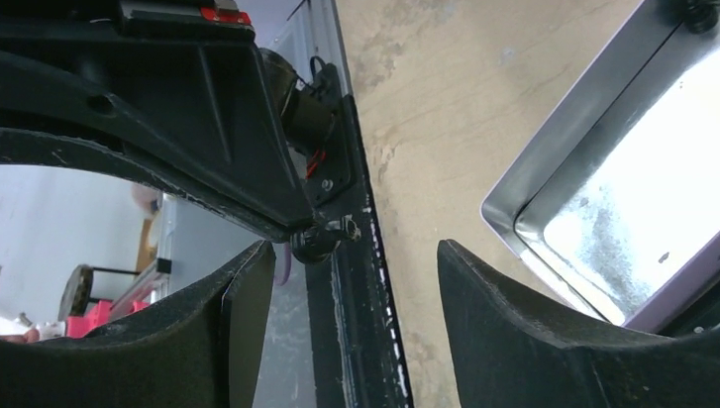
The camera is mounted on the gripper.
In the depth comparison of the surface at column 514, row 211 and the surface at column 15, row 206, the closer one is the surface at column 514, row 211.
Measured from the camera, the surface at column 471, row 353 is 105 mm away.
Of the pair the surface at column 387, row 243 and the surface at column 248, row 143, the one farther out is the surface at column 387, row 243.
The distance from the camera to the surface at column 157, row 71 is 160 mm.
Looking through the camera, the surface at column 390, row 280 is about 405 mm away.
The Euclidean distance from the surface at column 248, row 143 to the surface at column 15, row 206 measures 2916 mm.
